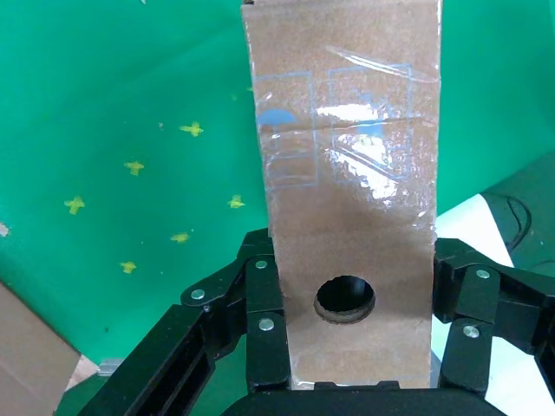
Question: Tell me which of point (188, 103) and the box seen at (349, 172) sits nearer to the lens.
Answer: The box seen at (349, 172).

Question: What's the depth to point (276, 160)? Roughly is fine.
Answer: 11 centimetres.

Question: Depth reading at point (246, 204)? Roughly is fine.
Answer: 34 centimetres.

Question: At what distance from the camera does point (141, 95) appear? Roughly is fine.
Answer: 29 centimetres.

